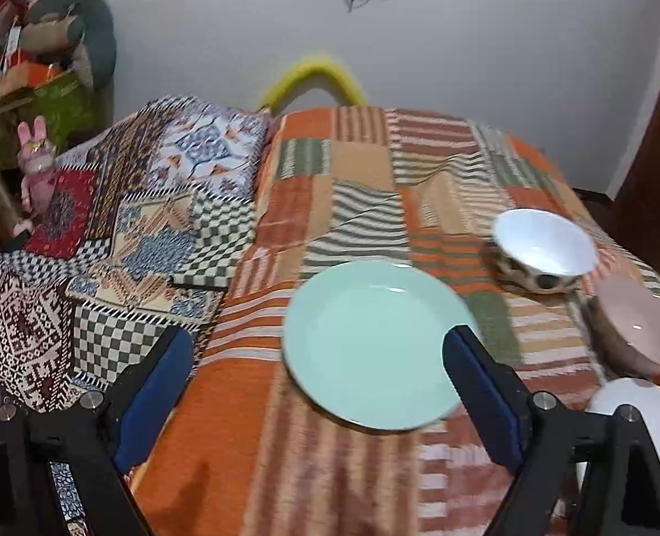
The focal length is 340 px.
How far is the green plate near <380, 345> from me, looking through this camera? Tell me briefly.
Depth: 31.0 cm.
What distance separates pixel <441, 497> from the camera? Answer in a sentence.
I'd say 20.4 cm.
What is the range offset of pixel <300, 246> behind pixel <174, 357>? Tell me briefly.
By about 31.9 cm.
